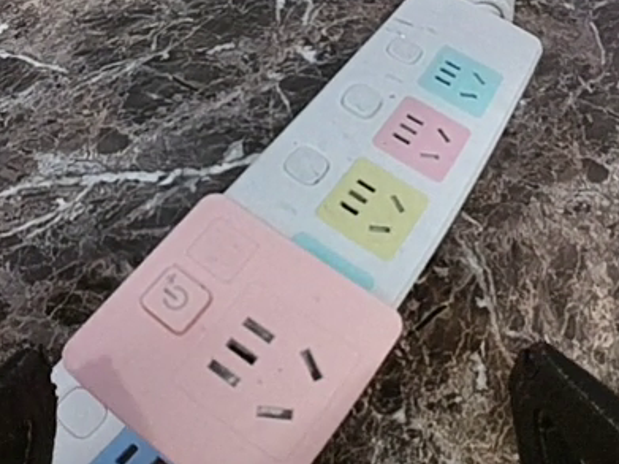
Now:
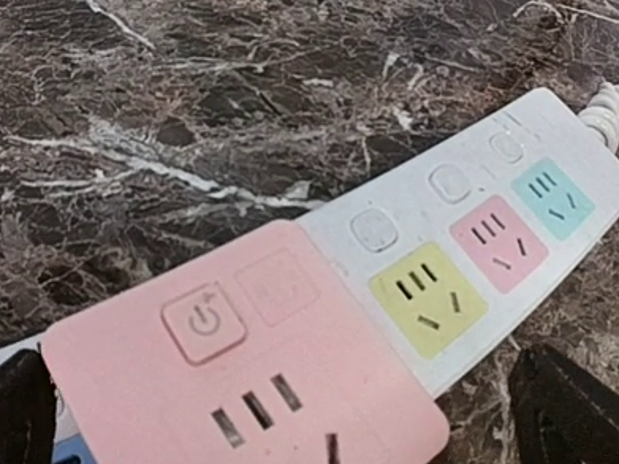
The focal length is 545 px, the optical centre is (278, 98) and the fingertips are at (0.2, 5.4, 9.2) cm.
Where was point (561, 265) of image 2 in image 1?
[485, 138]
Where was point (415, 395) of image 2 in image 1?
[363, 298]
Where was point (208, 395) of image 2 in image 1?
[199, 353]
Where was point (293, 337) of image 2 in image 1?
[249, 285]
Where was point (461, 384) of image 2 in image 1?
[432, 269]
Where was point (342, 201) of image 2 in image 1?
[271, 150]
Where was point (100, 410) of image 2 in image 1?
[124, 394]
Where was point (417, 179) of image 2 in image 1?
[331, 107]
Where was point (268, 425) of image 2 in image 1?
[253, 360]
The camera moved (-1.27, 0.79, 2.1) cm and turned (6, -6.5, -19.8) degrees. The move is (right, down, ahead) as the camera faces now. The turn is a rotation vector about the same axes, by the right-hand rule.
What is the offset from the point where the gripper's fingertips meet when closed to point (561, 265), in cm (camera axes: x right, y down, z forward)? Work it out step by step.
Match in image 1: (485, 138)
Lens distortion: too large to triangulate
Depth ≈ 18.9 cm
Right of the camera ≈ 11.2 cm
Down from the camera ≈ 6.6 cm
Offset = (right, down, depth) - fingertips = (11.2, 6.6, 18.9) - (0.2, 5.4, 9.2) = (11.0, 1.2, 9.7) cm
Between the fingers? no
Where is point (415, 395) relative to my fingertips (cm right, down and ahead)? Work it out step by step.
Match in image 1: (363, 298)
Lens distortion: too large to triangulate
Depth ≈ 9.1 cm
Right of the camera ≈ 2.6 cm
Down from the camera ≈ 5.7 cm
Offset = (right, down, depth) - fingertips = (2.6, 5.7, 9.1) - (0.2, 5.4, 9.2) = (2.4, 0.3, -0.1) cm
Between the fingers? maybe
